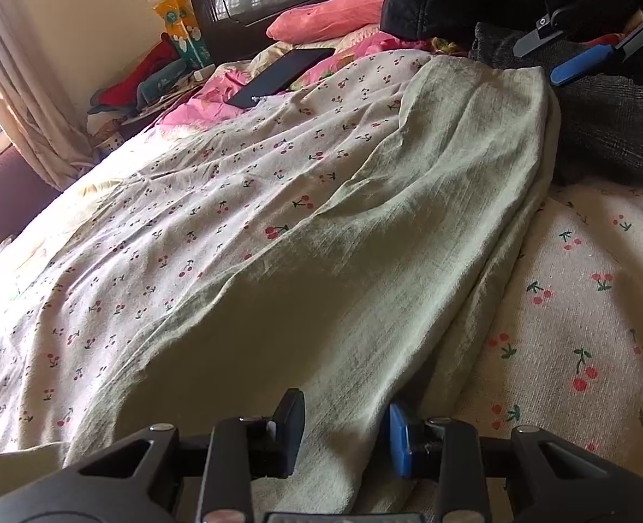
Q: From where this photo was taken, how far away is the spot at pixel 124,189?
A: ~0.562 m.
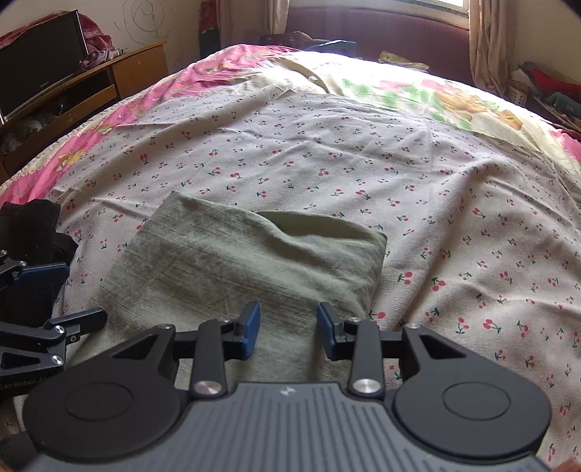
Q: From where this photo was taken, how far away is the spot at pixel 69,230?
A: ~0.265 m.
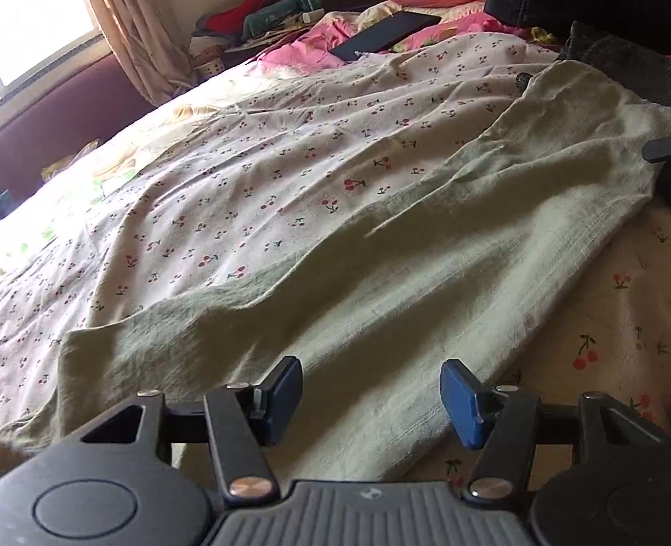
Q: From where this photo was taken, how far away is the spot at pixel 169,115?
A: ~0.849 m.
